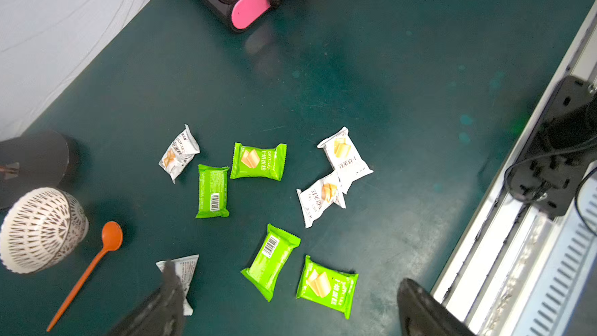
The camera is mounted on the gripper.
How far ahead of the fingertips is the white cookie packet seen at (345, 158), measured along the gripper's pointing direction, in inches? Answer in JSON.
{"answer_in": 9.6}

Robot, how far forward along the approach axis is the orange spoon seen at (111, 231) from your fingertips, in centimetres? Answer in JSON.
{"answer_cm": 20.6}

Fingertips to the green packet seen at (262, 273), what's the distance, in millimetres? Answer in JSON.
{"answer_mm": 237}

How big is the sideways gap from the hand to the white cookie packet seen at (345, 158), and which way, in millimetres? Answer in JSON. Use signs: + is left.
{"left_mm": -81}

